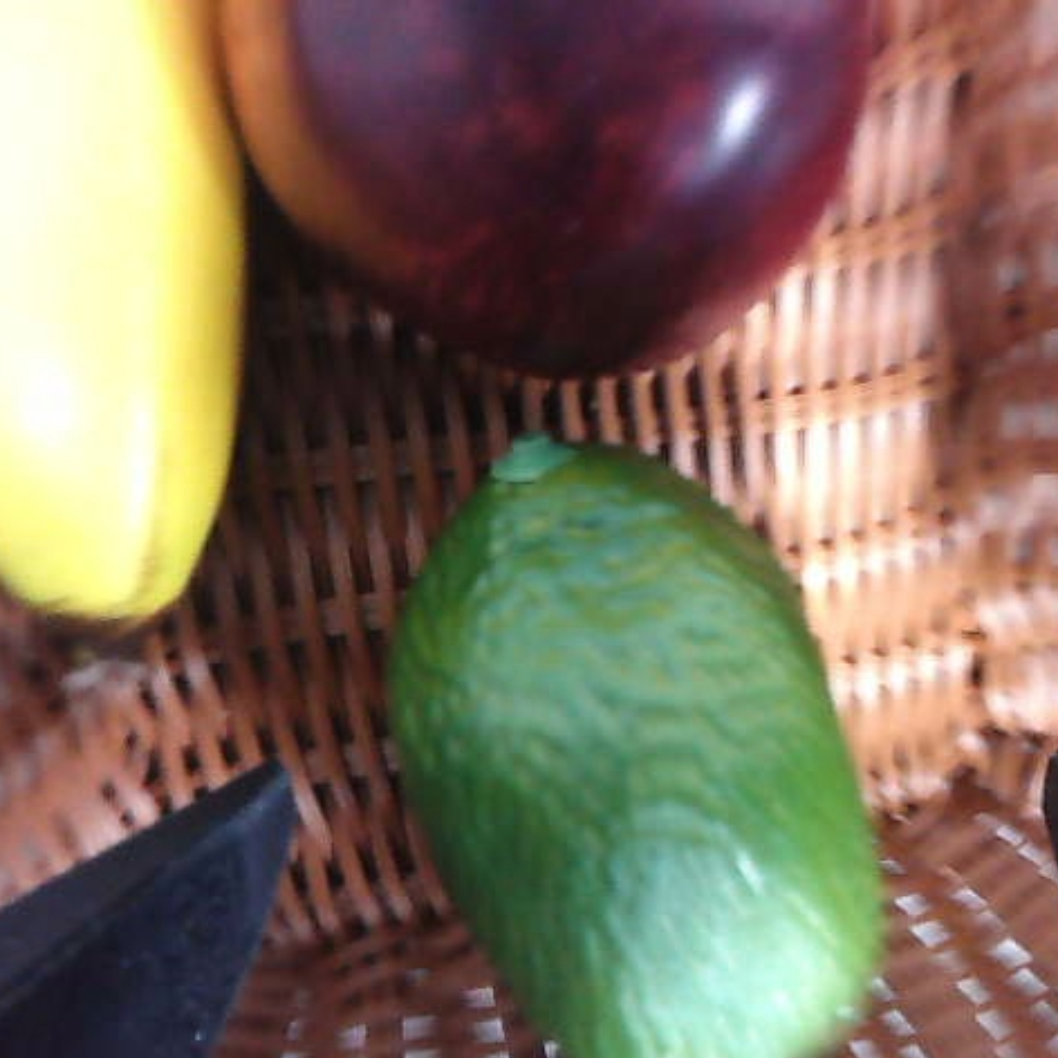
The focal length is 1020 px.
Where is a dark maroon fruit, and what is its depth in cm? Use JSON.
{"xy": [557, 158], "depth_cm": 9.1}
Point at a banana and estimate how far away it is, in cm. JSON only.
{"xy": [86, 294], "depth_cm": 10.3}
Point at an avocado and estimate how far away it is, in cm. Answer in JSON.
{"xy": [637, 774], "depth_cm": 10.3}
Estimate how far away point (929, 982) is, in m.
0.15
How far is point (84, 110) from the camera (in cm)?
10.0
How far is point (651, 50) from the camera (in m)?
0.09
